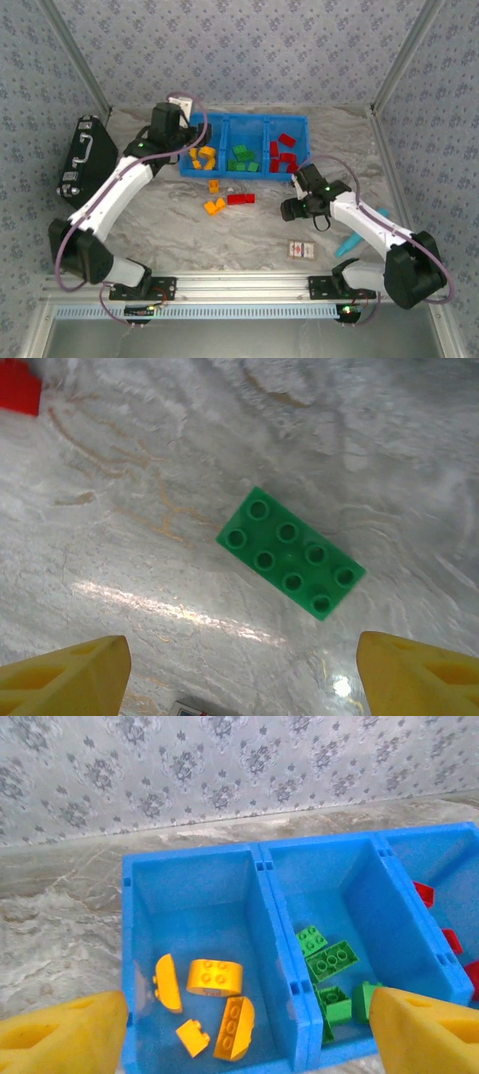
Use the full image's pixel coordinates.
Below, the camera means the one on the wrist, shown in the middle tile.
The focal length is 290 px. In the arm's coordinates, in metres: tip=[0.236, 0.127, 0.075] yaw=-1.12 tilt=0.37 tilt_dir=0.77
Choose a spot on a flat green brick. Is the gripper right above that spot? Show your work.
Flat green brick: pixel (289, 553)
Where the gripper would land: (256, 592)
Error right in the picture ≈ 0.016 m
Error up in the picture ≈ 0.024 m
Picture right, in the arm's axes = (cos(yaw), sin(yaw)) = (cos(-1.12), sin(-1.12)) = (0.436, -0.900)
Picture up, in the arm's axes = (-sin(yaw), cos(yaw)) = (0.900, 0.436)
Move = error right × picture right + error up × picture up = 0.016 × (0.436, -0.900) + 0.024 × (0.900, 0.436) = (0.029, -0.004) m
Target = tip + move = (0.236, 0.127) + (0.029, -0.004) = (0.265, 0.123) m
Length of the move = √(0.029² + (-0.004)²) = 0.029 m
Lined up (within 0.02 m)? 0.029 ≥ 0.02, so no
